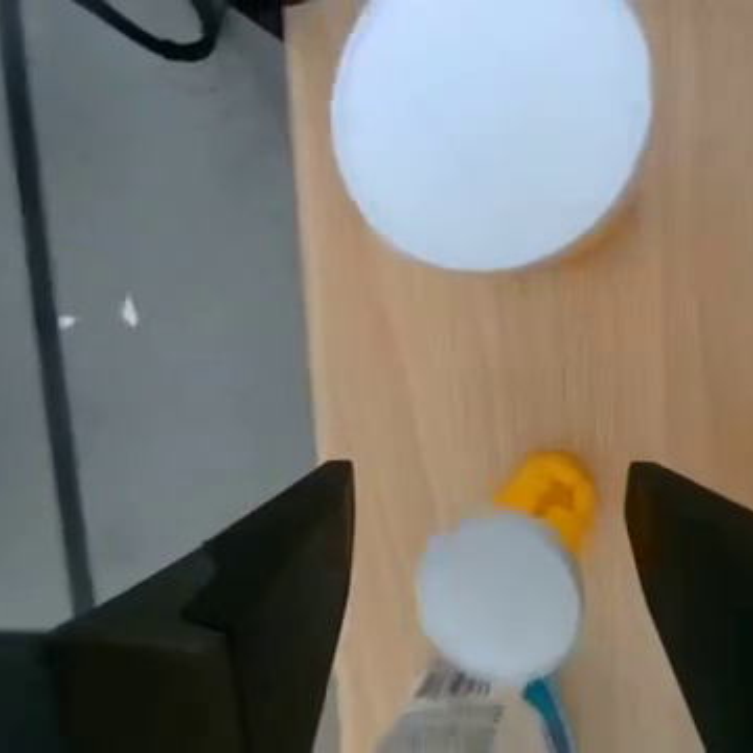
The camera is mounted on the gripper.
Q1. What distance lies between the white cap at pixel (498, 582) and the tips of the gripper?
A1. around 15 mm

